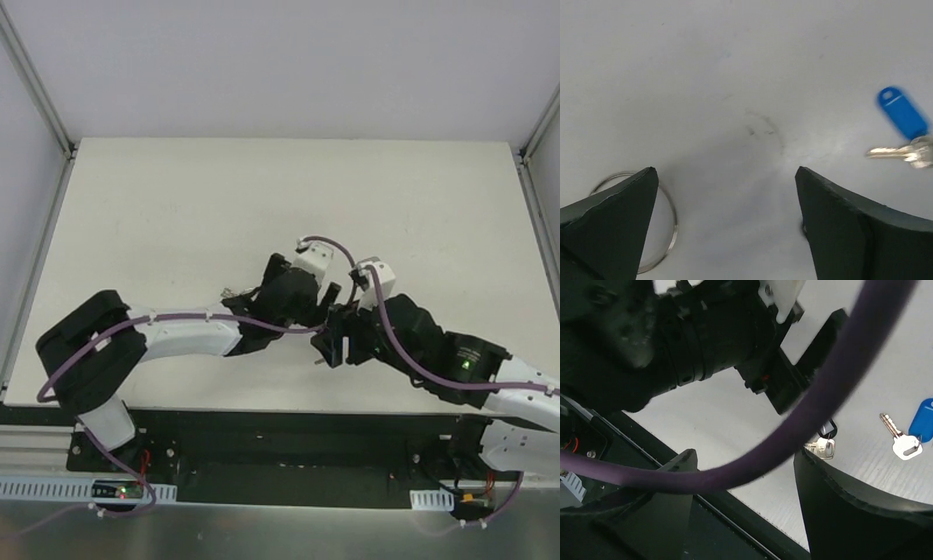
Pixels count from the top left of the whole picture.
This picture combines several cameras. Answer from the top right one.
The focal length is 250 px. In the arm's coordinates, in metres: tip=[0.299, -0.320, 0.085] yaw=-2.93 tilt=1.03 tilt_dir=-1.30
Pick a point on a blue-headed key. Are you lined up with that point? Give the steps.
Blue-headed key: pixel (908, 125)
Spot straight below the gripper: (735, 175)
Error right in the picture ~ 0.133 m
Error up in the picture ~ 0.038 m
Picture right, in the arm's axes = (cos(yaw), sin(yaw)) = (cos(-2.93), sin(-2.93)) = (-0.978, -0.210)
Picture up, in the arm's axes = (-sin(yaw), cos(yaw)) = (0.210, -0.978)
Move = error right * picture right + error up * picture up = 0.133 * (-0.978, -0.210) + 0.038 * (0.210, -0.978) = (-0.122, -0.065) m
Goal = tip + move = (0.299, -0.320) + (-0.122, -0.065) = (0.177, -0.385) m
Distance to move = sqrt((-0.122)**2 + (-0.065)**2) = 0.138 m
Lined up (within 0.02 m)? 0.138 >= 0.02, so no
